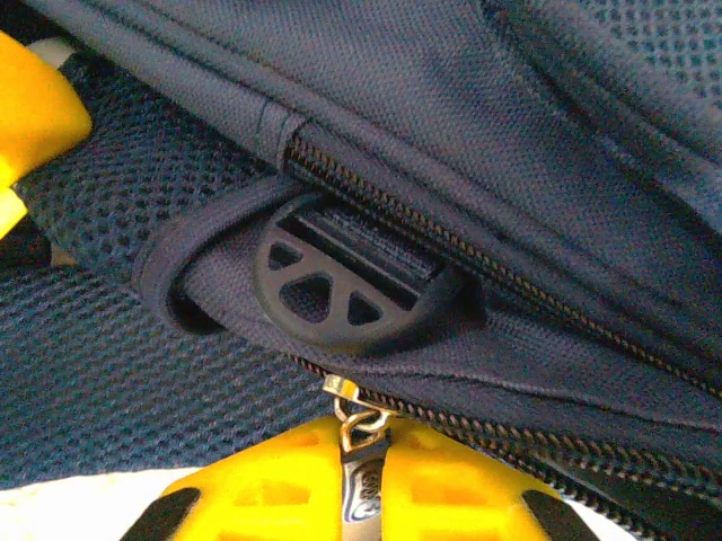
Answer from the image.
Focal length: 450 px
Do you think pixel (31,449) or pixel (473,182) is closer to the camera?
The closer one is pixel (473,182).
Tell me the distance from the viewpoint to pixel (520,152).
2.8 inches or so.
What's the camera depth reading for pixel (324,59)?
3.0 inches from the camera.
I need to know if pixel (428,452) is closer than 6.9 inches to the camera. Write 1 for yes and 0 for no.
1
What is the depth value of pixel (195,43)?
Roughly 3.2 inches.
